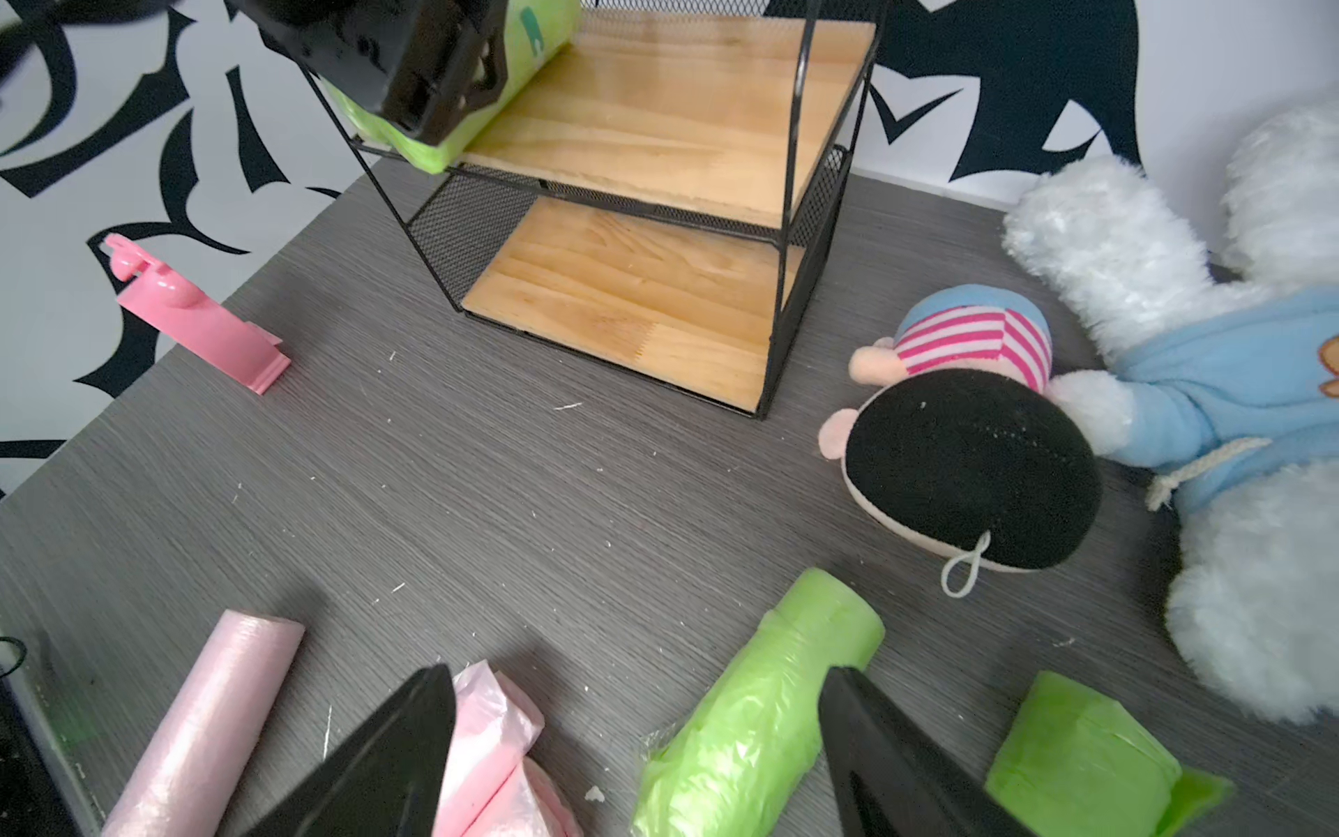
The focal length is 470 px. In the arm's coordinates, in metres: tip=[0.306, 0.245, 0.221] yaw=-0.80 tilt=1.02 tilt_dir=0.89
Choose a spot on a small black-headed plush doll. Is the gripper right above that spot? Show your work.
Small black-headed plush doll: pixel (969, 466)
Spot straight below the gripper: (704, 714)
Gap right in the image ≈ 0.132 m
Gap up in the image ≈ 0.094 m
Image right, in the arm's axes = (cos(yaw), sin(yaw)) = (cos(-0.80), sin(-0.80)) = (0.697, -0.717)
Image up, in the arm's axes = (-sin(yaw), cos(yaw)) = (0.717, 0.697)
Move = gap right * image right + gap up * image up = 0.132 * (0.697, -0.717) + 0.094 * (0.717, 0.697) = (0.159, -0.029) m
New position = tip + move = (0.306, 0.245) + (0.159, -0.029) = (0.465, 0.216) m
Length of the move = sqrt(0.159^2 + (-0.029)^2) = 0.162 m
Lined up (within 0.02 m)? 0.162 >= 0.02, so no
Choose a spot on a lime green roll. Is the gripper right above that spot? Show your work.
Lime green roll: pixel (541, 33)
Spot straight below the gripper: (704, 714)
Gap right in the image ≈ -0.064 m
Gap up in the image ≈ 0.305 m
Image right, in the arm's axes = (cos(yaw), sin(yaw)) = (cos(-0.80), sin(-0.80)) = (0.697, -0.717)
Image up, in the arm's axes = (-sin(yaw), cos(yaw)) = (0.717, 0.697)
Move = gap right * image right + gap up * image up = -0.064 * (0.697, -0.717) + 0.305 * (0.717, 0.697) = (0.174, 0.258) m
New position = tip + move = (0.306, 0.245) + (0.174, 0.258) = (0.480, 0.503) m
Length of the move = sqrt(0.174^2 + 0.258^2) = 0.311 m
Lined up (within 0.02 m)? 0.311 >= 0.02, so no
